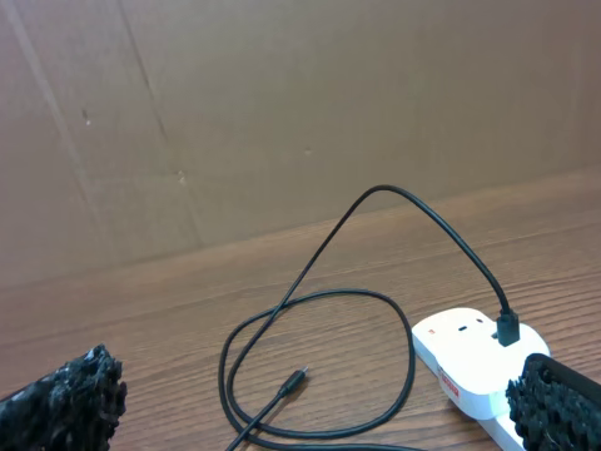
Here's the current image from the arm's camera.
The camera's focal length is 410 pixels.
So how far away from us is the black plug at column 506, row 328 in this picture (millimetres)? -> 249 millimetres
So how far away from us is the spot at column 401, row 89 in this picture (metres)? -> 0.571 metres
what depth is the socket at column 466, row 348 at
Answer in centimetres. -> 26.7 centimetres
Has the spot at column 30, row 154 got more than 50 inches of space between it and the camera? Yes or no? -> no
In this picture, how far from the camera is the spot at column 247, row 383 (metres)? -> 0.362 metres
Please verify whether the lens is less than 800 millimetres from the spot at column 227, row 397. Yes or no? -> yes
